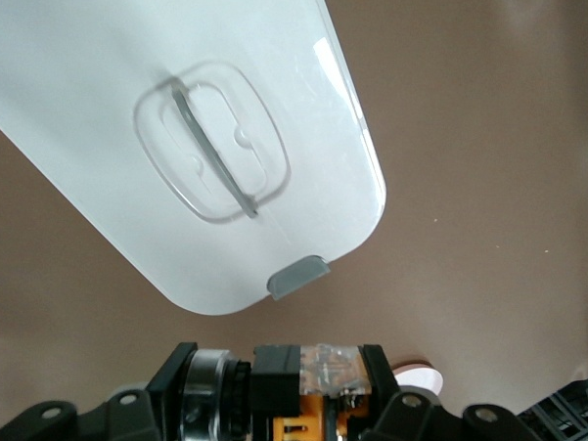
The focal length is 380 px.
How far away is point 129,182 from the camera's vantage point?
0.972 feet

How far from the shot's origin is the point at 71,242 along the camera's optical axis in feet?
1.54

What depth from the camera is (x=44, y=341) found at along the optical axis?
1.748ft

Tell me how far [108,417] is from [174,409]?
25 millimetres

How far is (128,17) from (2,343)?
0.50 meters

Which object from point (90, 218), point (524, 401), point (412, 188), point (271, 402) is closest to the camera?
point (271, 402)

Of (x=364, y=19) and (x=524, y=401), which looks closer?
(x=364, y=19)

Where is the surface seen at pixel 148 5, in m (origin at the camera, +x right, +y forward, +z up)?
(-0.091, 0.242, 0.135)

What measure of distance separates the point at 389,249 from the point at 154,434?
0.56 metres

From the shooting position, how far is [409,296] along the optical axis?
2.248 feet

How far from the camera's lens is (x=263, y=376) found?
12.2 cm

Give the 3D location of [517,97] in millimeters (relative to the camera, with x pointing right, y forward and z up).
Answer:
(315, 528, 174)

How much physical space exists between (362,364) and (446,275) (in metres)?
0.60

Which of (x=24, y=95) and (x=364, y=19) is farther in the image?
(x=364, y=19)

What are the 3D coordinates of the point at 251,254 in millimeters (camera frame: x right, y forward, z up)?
(-39, 355, -32)

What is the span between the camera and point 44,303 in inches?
19.80

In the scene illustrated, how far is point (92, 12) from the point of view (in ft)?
0.78

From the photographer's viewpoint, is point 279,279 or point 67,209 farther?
point 67,209

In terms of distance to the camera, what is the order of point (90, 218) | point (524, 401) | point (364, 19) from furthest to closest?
point (524, 401), point (364, 19), point (90, 218)

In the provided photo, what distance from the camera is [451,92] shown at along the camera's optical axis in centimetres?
49.8

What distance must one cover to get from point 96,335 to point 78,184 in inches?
13.80

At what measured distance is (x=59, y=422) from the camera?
3.96 inches

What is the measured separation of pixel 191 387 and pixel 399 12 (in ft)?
1.48
